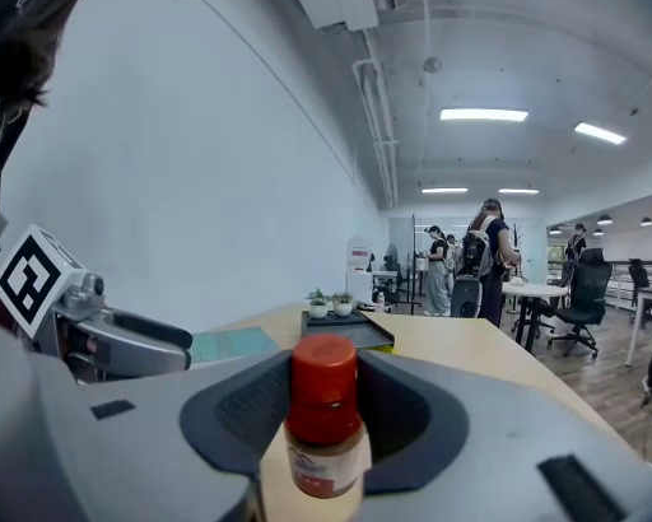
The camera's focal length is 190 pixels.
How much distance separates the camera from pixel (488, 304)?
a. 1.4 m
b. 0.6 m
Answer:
a
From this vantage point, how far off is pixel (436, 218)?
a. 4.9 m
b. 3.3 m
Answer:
a
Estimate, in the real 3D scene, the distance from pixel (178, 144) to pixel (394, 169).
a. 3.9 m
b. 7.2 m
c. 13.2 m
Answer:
a
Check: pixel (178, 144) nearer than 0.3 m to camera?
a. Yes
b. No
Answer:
b
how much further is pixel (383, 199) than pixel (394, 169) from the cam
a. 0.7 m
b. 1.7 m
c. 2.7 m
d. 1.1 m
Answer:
b
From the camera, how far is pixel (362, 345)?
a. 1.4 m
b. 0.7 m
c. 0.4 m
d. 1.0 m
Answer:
c
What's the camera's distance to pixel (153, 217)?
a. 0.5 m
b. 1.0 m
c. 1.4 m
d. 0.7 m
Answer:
a
